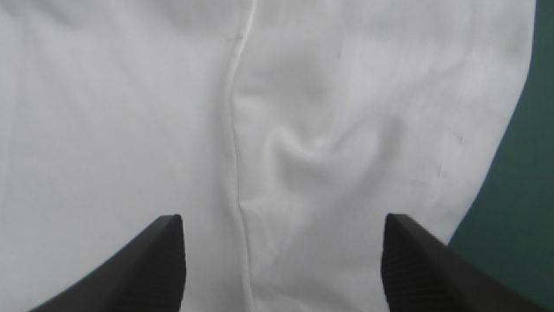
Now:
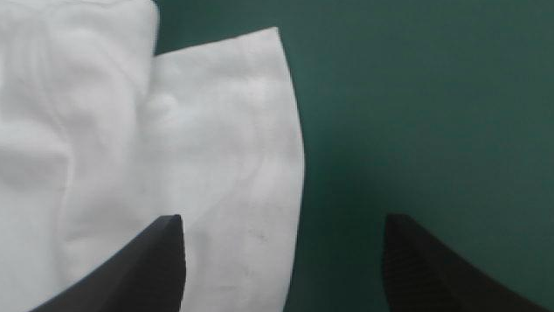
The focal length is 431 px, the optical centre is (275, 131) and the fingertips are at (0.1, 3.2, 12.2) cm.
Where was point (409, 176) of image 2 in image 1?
out of view
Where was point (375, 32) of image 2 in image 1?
out of view
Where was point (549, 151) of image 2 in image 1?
out of view
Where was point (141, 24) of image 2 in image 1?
out of view
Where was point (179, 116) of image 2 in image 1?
out of view
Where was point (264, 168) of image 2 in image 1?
[475, 61]
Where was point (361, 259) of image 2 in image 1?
out of view
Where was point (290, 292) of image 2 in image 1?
[474, 206]
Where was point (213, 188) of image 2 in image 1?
[402, 72]
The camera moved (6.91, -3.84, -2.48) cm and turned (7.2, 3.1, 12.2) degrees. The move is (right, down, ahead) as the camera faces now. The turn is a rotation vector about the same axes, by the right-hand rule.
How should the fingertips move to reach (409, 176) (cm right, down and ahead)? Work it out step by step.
Same point in image 1: out of view, so can't triangulate
Estimated depth ≈ 19.3 cm
Right of the camera = (x - centre x) · depth / focal length = (409 - 275) · 19.3 / 431 = 6.0 cm
Down from the camera = (y - centre y) · depth / focal length = (176 - 131) · 19.3 / 431 = 2.0 cm
Offset = (right, down, depth) - fingertips = (6.0, 2.0, 19.3) - (0.1, 3.2, 12.2) = (5.9, -1.2, 7.1) cm
Between the fingers? no
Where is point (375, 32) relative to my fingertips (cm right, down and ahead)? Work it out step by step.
Same point in image 1: out of view, so can't triangulate
Estimated depth ≈ 20.0 cm
Right of the camera = (x - centre x) · depth / focal length = (375 - 275) · 20.0 / 431 = 4.6 cm
Down from the camera = (y - centre y) · depth / focal length = (32 - 131) · 20.0 / 431 = -4.6 cm
Offset = (right, down, depth) - fingertips = (4.6, -4.6, 20.0) - (0.1, 3.2, 12.2) = (4.5, -7.8, 7.8) cm
Between the fingers? no
